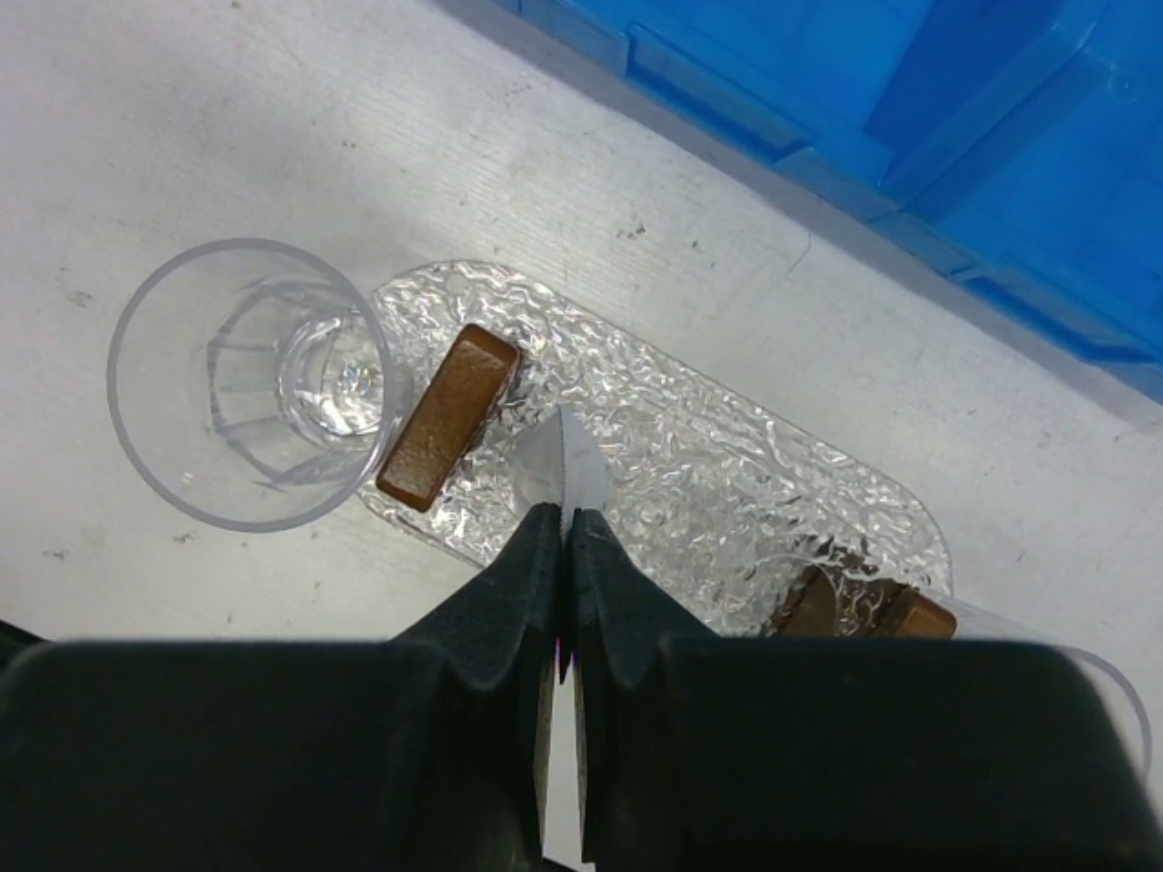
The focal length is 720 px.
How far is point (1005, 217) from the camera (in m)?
0.301
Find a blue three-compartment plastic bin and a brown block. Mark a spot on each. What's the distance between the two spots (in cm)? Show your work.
Blue three-compartment plastic bin: at (987, 131), depth ≈ 21.3 cm
Brown block: at (478, 367), depth ≈ 21.7 cm
Offset in the image plane ≈ 16.9 cm
Depth offset = 21.7 - 21.3 = 0.4 cm
Total distance = √(offset in the image plane² + depth offset²) = √(16.9² + 0.4²) = 16.9 cm
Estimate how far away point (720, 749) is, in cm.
3.1
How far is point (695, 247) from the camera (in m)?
0.298
